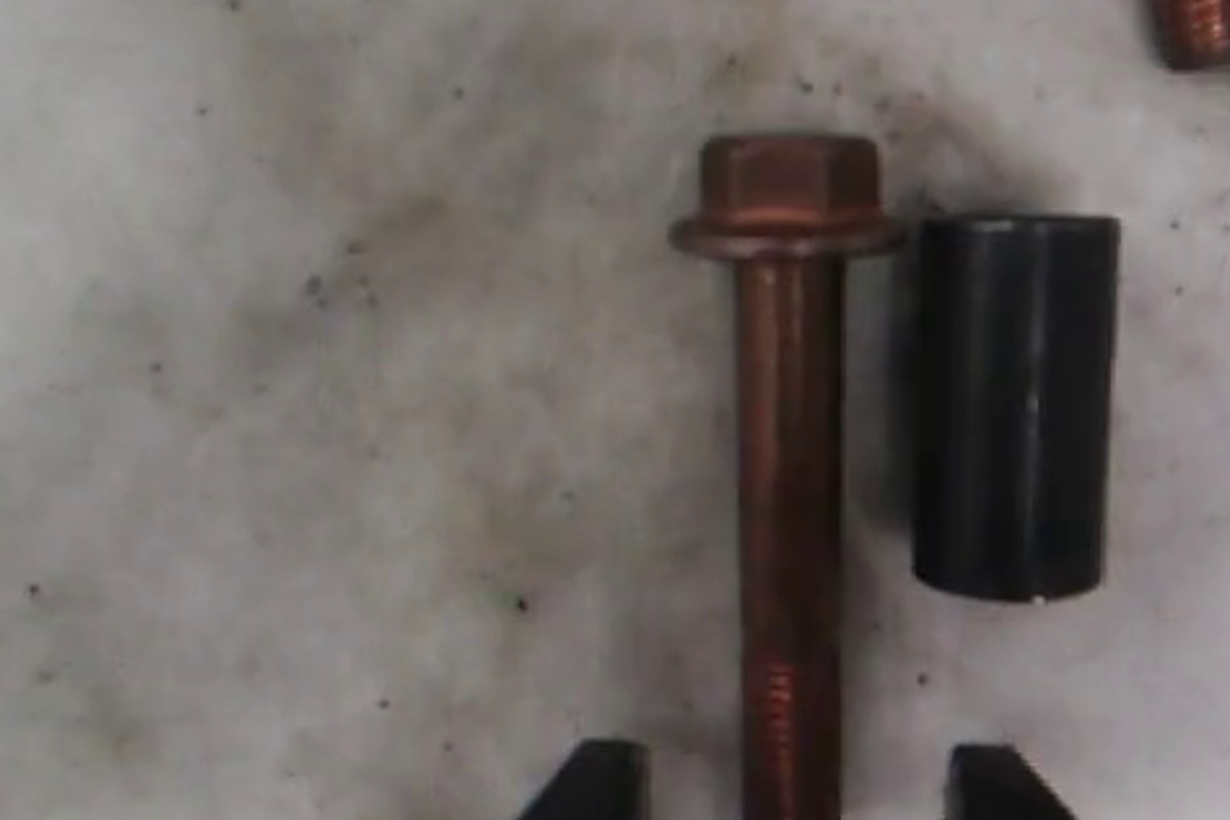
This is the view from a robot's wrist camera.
- the black sleeve at (1018, 408) observed depth: 4 in
